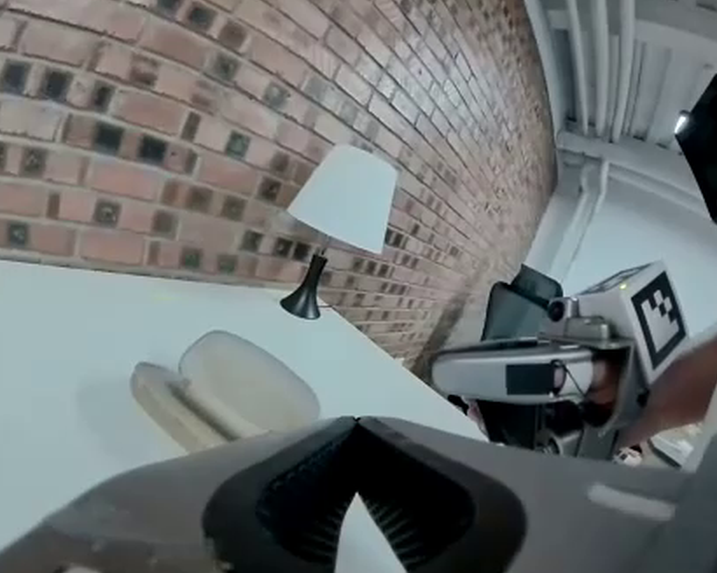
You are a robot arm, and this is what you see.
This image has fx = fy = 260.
Measured from the camera, point column 506, row 224 sits behind point column 375, row 327 by 594 mm.
In terms of distance to the camera, between point column 257, row 248 and point column 319, row 379 the larger belongs to point column 257, row 248.
Of point column 156, row 201 and point column 187, row 383, the camera is farther from point column 156, row 201.
From the lens, point column 469, row 217 is about 1202 mm away.
